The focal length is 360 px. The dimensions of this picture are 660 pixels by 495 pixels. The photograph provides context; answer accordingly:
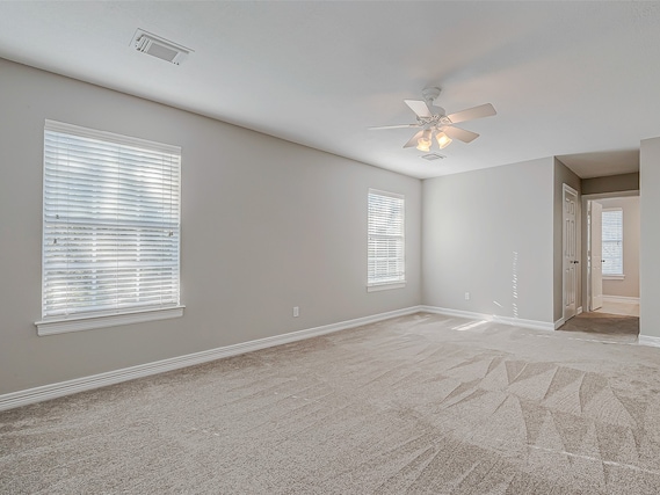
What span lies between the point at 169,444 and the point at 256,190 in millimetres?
2791

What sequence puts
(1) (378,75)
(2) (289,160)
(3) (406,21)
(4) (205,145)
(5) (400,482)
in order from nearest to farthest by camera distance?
(5) (400,482) → (3) (406,21) → (1) (378,75) → (4) (205,145) → (2) (289,160)

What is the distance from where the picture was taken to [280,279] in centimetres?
454

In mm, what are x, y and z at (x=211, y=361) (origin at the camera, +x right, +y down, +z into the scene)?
(-1243, 1201, 3846)

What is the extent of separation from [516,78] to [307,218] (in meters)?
2.88

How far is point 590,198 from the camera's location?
21.6 feet

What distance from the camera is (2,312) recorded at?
275 cm

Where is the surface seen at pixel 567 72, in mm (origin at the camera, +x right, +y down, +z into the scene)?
(1855, -1364, 2727)

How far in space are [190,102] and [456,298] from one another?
5.12 meters

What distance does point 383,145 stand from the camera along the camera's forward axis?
472cm

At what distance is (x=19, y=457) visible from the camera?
7.01 feet

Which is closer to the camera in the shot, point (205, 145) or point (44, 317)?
point (44, 317)

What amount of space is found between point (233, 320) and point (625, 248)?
8.97 m

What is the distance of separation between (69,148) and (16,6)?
1119 mm

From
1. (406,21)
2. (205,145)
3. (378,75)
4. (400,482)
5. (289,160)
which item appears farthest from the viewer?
(289,160)

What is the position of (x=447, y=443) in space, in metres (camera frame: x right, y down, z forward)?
(0.72, 1.20, 2.18)

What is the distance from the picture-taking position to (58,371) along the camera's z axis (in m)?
2.97

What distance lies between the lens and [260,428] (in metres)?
2.42

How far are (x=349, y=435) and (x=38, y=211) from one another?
2896 millimetres

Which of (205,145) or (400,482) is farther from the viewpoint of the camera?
(205,145)

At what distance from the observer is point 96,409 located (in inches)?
107

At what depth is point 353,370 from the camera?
3.51 meters
